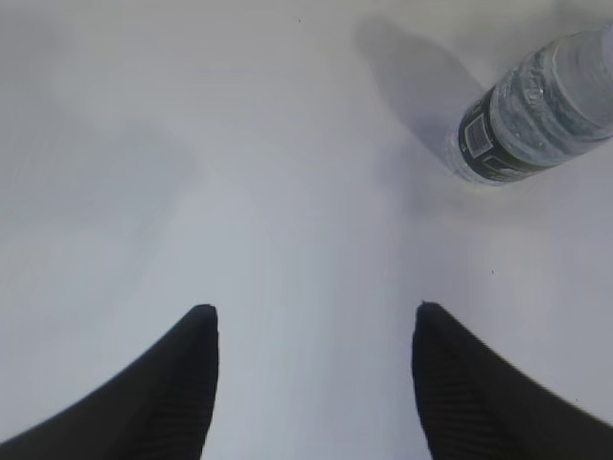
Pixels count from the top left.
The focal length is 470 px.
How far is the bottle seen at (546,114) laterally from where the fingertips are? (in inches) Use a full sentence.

Taken left-right from the claw, the bottle seen at (546,114) is located 4.4 in right.

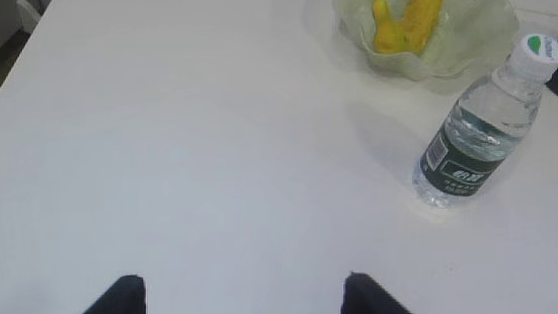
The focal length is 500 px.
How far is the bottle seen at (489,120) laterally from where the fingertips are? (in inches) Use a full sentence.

Taken left-right from the claw, the bottle seen at (489,120) is located 7.6 in right.

